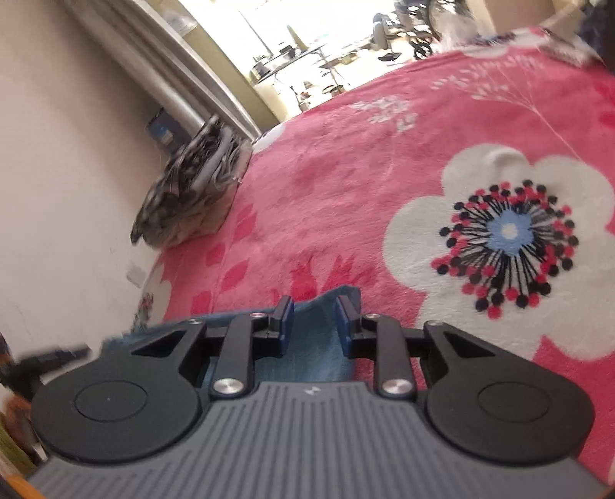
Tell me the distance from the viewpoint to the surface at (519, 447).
35 millimeters
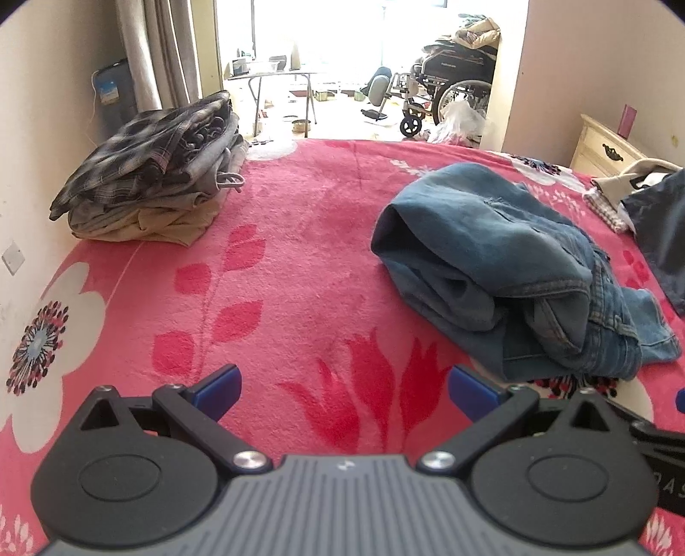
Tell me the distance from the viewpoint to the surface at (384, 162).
478 millimeters
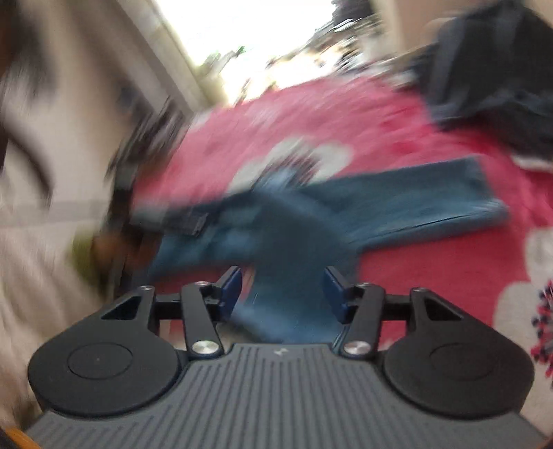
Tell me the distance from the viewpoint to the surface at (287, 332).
308 millimeters
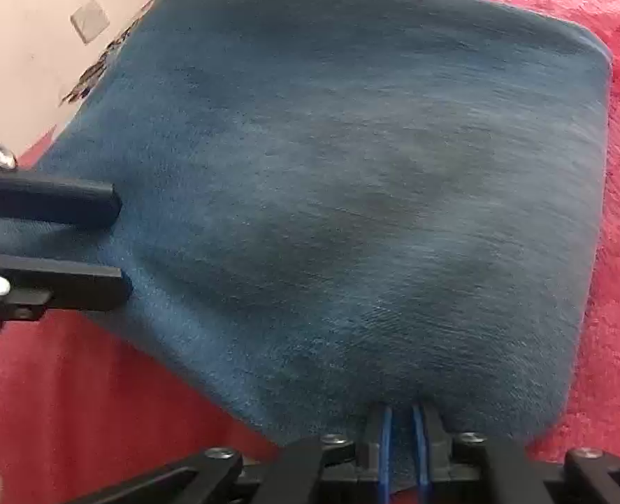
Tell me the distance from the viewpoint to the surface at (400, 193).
170 millimeters
